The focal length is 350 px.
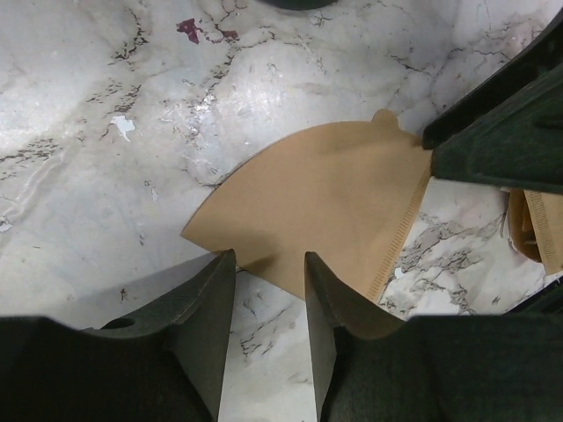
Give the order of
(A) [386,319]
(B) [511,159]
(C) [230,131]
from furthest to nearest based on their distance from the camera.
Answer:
(C) [230,131] → (B) [511,159] → (A) [386,319]

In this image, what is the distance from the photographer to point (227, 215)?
5.95 inches

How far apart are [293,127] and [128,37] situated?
0.076 m

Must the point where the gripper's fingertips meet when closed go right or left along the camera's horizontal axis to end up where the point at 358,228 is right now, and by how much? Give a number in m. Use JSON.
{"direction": "right", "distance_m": 0.047}

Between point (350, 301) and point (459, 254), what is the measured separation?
0.589 ft

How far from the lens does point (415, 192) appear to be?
0.205 metres

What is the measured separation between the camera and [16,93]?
11.1cm

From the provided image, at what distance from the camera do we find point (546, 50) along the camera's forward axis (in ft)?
0.534

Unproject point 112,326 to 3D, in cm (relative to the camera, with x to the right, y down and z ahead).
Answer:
(-3.6, 2.3, 7.2)

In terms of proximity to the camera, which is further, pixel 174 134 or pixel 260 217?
pixel 260 217

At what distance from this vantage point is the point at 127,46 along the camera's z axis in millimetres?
125

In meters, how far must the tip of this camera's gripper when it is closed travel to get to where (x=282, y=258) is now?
0.019

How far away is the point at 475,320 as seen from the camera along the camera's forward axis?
0.033 meters

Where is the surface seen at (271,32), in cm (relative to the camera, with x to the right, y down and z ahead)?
(-0.6, -8.1, 15.2)

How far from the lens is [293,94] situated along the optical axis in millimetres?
161

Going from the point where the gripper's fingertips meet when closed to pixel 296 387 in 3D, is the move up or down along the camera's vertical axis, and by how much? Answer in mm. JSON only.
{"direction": "down", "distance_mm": 72}

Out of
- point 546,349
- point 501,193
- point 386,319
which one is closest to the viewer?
point 546,349

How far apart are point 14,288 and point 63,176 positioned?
0.042 metres

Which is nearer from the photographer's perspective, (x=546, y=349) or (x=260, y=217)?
(x=546, y=349)

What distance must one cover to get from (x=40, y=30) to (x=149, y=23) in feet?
0.117

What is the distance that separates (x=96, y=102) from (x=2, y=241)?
5.7 cm

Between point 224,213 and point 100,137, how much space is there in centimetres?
5.6

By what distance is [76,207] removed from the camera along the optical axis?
12.3 cm

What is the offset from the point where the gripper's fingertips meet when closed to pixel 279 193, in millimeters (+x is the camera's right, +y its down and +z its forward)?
(4, -29, 13)

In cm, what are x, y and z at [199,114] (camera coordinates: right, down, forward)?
(-3.5, -4.1, 14.1)

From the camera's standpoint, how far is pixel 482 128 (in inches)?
4.82

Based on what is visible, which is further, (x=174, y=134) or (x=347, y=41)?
(x=347, y=41)
